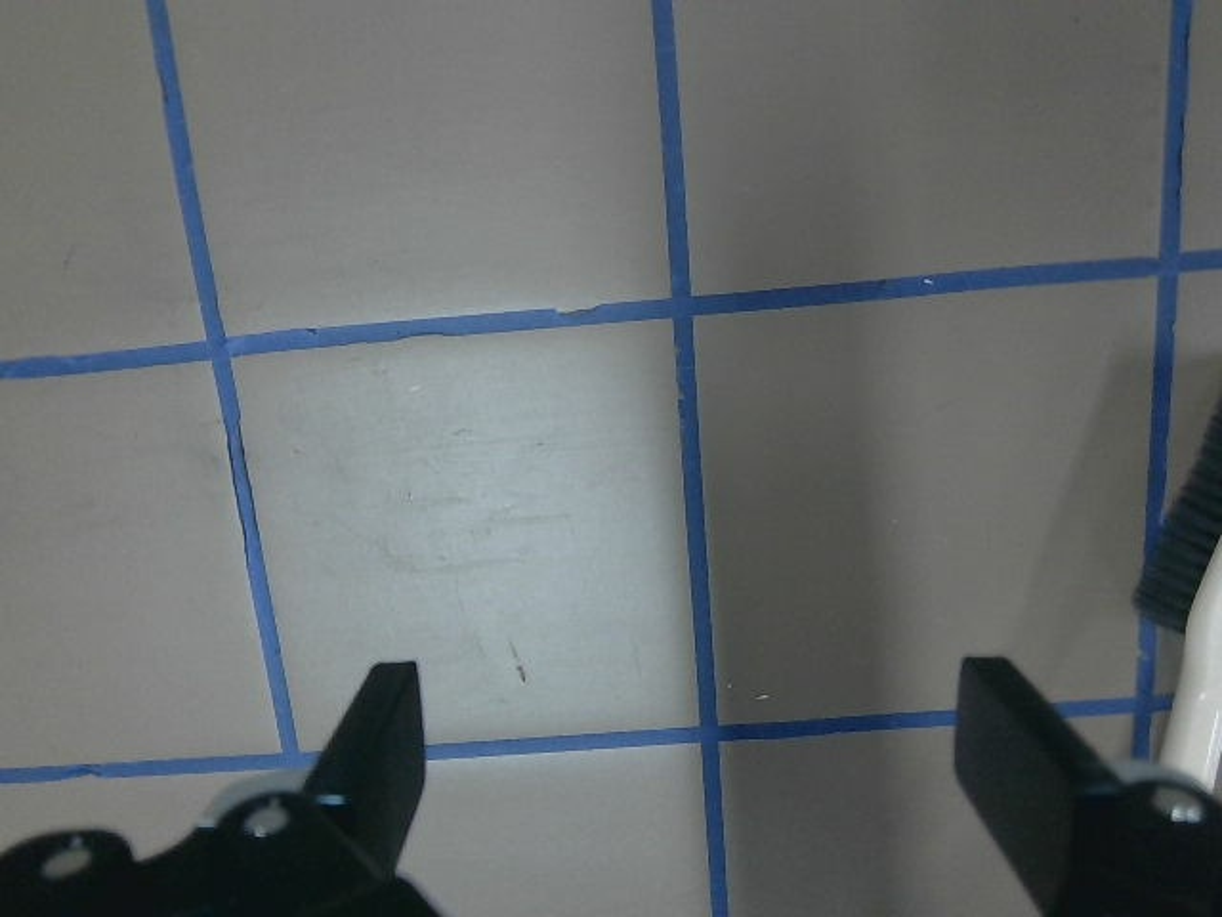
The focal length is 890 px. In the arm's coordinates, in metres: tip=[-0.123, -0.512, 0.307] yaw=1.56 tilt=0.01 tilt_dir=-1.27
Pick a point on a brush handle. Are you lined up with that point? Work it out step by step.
Brush handle: pixel (1194, 730)
Spot straight below the gripper: (668, 407)
Offset right in the image ≈ 0.251 m
Offset up in the image ≈ -0.150 m
Image right, in the arm's axes = (cos(yaw), sin(yaw)) = (cos(1.56), sin(1.56)) = (0.011, 1.000)
Image up, in the arm's axes = (-sin(yaw), cos(yaw)) = (-1.000, 0.011)
Move = offset right × image right + offset up × image up = 0.251 × (0.011, 1.000) + (-0.150) × (-1.000, 0.011) = (0.153, 0.249) m
Goal = tip + move = (-0.123, -0.512) + (0.153, 0.249) = (0.030, -0.263) m
Length of the move = √(0.153² + 0.249²) = 0.292 m
Lined up (within 0.02 m)? 0.292 ≥ 0.02, so no
